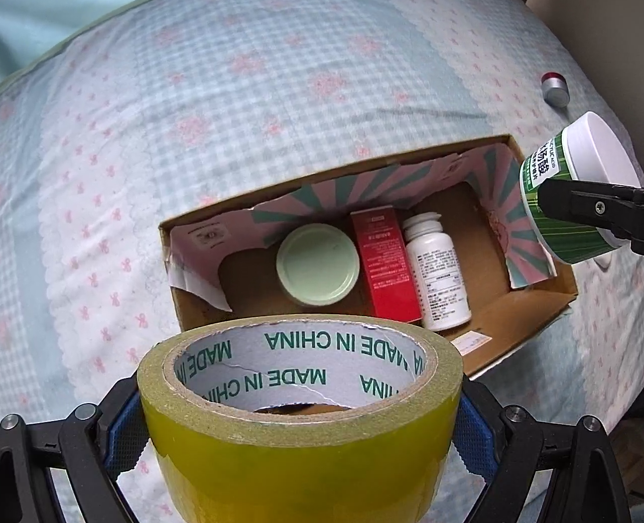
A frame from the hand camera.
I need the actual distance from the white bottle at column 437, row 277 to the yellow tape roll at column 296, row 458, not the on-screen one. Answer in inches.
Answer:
9.0 inches.
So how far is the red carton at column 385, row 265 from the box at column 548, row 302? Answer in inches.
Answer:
6.3 inches.
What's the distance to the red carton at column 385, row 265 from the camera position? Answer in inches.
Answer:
10.1 inches.
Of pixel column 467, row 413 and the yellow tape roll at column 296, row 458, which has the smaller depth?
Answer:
The yellow tape roll at column 296, row 458.
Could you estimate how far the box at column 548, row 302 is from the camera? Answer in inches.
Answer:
8.9 inches.
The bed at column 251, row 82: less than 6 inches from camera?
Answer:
No.
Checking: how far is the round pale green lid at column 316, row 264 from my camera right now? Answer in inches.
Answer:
9.8 inches.
